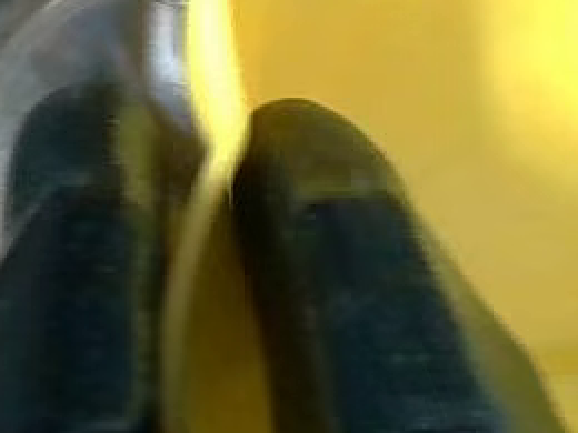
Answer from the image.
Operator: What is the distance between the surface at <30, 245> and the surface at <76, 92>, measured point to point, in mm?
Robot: Straight line: 28mm.
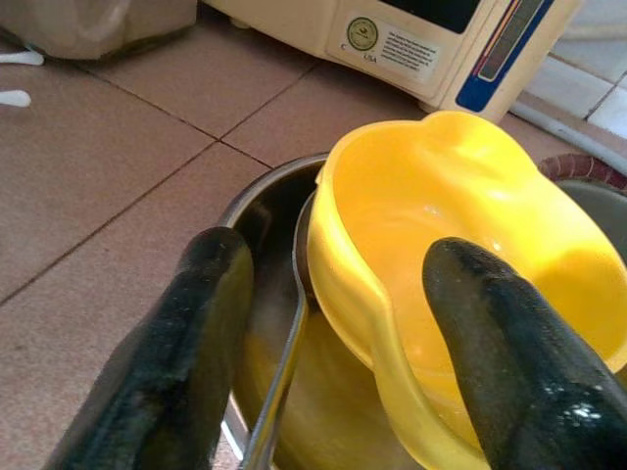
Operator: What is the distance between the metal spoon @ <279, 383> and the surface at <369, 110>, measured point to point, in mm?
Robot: Straight line: 216mm.
